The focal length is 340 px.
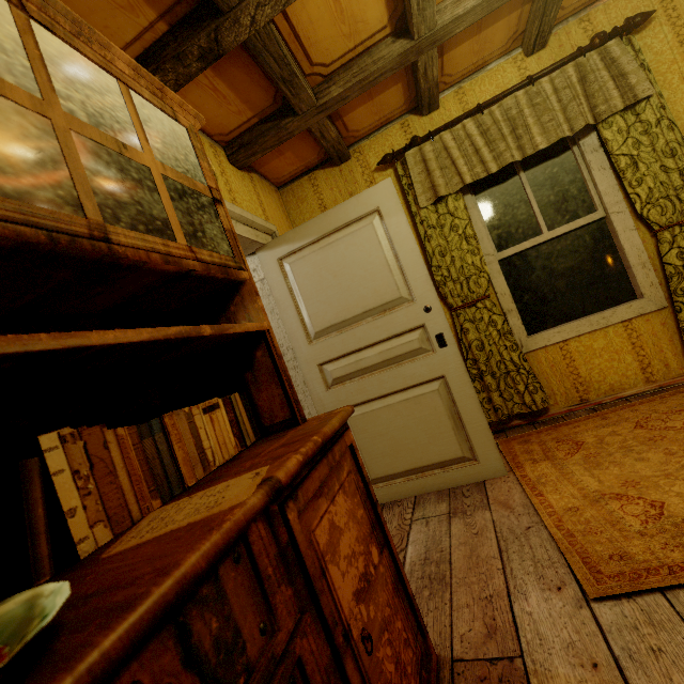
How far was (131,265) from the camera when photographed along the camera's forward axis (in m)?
0.83

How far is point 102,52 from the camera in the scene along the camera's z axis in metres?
0.95

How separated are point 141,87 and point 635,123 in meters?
3.19

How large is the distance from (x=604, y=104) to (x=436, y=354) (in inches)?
86.8

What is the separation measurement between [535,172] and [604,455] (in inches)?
88.3

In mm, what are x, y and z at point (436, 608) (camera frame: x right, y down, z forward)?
(398, 1123, 1440)

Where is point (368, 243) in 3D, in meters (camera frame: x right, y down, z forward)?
(0.18, -0.68, 2.35)

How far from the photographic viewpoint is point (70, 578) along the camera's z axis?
1.88 feet

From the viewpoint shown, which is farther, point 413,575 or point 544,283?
point 544,283

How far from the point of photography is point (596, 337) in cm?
274

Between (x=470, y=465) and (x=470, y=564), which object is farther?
(x=470, y=465)

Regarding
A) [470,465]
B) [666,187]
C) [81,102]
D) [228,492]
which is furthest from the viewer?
[666,187]

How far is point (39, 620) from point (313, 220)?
2.38m

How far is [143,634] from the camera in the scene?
39 centimetres

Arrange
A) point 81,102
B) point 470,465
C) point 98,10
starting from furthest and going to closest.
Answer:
point 470,465
point 98,10
point 81,102

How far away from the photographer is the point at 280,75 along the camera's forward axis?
6.65ft

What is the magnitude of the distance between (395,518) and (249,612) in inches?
74.2

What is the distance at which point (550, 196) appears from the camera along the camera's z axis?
2832 millimetres

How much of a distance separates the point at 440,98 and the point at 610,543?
130 inches

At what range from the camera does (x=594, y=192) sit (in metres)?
2.71

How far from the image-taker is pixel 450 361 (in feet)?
7.39

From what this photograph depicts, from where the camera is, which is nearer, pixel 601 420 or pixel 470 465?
pixel 470 465

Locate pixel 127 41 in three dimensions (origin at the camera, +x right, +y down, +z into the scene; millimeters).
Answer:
(-1037, -1455, 1654)
